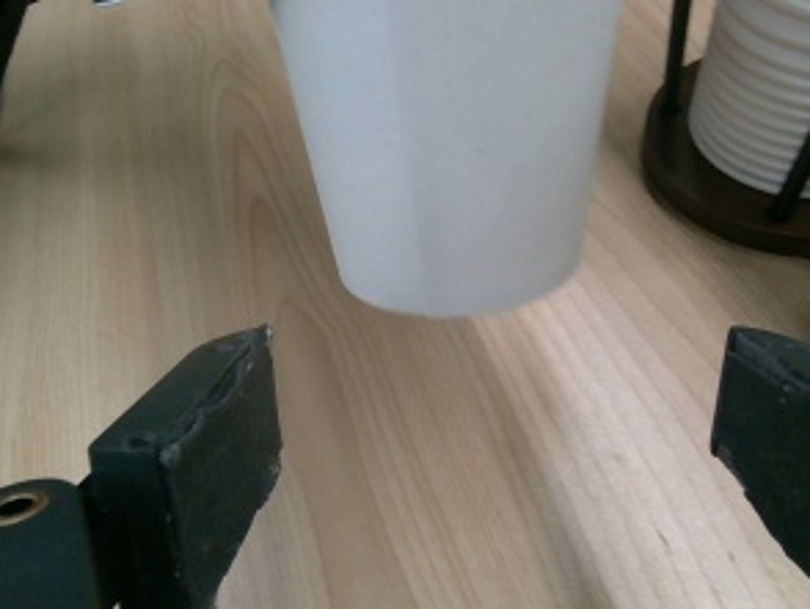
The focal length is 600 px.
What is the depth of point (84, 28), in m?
0.36
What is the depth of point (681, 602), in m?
0.15
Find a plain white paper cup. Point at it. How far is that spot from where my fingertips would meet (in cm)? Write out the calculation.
Where the fingertips would meet: at (495, 365), depth: about 11.2 cm
Plain white paper cup: at (450, 89), depth: about 9.1 cm
Forward = object depth - fingertip depth = 9.1 - 11.2 = -2.1 cm
Right of the fingertips: about -0.8 cm
Down from the fingertips: about -4.3 cm
Straight-line distance = sqrt(forward^2 + right^2 + down^2) = sqrt((-2.1)^2 + (-0.8)^2 + (-4.3)^2) = 4.9 cm
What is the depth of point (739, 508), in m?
0.17
